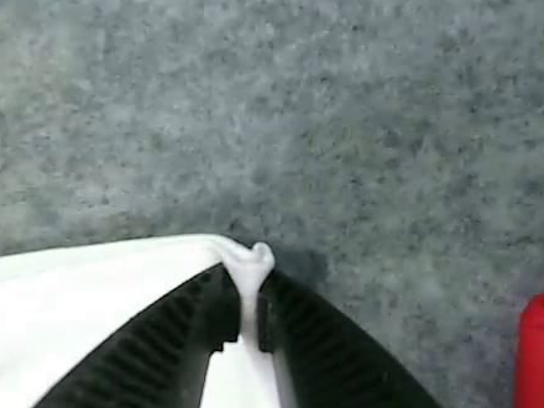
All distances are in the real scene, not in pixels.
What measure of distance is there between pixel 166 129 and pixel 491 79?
0.07m

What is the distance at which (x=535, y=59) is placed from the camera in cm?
11.6

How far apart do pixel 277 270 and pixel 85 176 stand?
0.162 ft

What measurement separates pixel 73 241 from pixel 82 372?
4.8 cm

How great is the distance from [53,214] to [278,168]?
0.179 ft

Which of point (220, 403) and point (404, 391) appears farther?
point (220, 403)

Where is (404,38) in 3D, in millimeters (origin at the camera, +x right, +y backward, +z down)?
(28, -117, -34)

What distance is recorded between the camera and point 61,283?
0.429ft

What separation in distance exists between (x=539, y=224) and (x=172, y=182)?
0.08 metres

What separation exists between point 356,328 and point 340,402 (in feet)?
0.07

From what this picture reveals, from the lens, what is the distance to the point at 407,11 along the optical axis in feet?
0.38

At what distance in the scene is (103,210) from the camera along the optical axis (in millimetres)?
132

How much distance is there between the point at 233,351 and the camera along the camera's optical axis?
0.13 metres

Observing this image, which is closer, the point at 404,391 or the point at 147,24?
the point at 404,391

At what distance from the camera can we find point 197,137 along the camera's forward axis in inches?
4.97

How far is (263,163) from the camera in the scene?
126mm

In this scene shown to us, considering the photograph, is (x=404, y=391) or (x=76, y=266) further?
(x=76, y=266)

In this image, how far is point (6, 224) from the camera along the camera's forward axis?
135mm

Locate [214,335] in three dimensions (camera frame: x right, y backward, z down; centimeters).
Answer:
(-1.2, -11.5, 2.7)

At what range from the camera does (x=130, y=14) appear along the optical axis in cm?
12.2

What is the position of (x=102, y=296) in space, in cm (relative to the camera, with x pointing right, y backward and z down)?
(-3.9, -13.0, 2.1)
